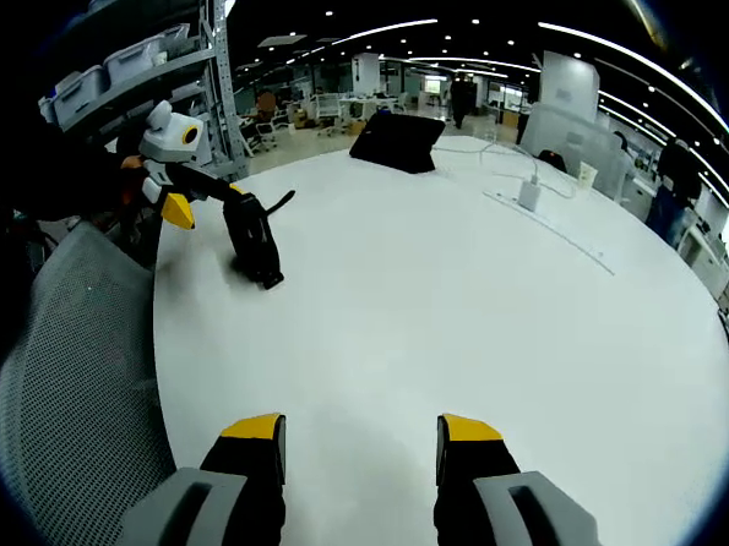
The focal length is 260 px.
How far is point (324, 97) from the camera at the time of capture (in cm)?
367.6

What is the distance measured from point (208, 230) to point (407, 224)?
0.317 meters

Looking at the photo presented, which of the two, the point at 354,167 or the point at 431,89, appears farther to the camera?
the point at 431,89

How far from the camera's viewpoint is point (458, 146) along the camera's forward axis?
0.670 metres

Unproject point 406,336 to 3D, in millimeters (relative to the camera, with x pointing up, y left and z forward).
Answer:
(-53, -35, 212)

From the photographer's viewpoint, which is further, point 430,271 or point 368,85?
point 368,85

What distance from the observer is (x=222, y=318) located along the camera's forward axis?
0.232 m

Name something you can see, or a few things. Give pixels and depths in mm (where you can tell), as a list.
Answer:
- grey mesh chair (77,382)
- tape measure (255,241): 264 mm

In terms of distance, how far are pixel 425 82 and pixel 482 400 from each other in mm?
6061

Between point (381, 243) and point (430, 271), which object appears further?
point (381, 243)

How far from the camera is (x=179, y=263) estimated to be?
1.014 ft

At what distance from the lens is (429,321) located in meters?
0.222

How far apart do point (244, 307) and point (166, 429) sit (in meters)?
0.147

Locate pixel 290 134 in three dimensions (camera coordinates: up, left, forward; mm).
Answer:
(2506, 1297, 4042)

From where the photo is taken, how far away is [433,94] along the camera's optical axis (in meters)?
4.450

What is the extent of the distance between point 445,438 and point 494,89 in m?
6.151

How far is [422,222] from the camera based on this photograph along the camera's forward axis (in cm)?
34.1

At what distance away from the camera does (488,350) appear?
0.195 m
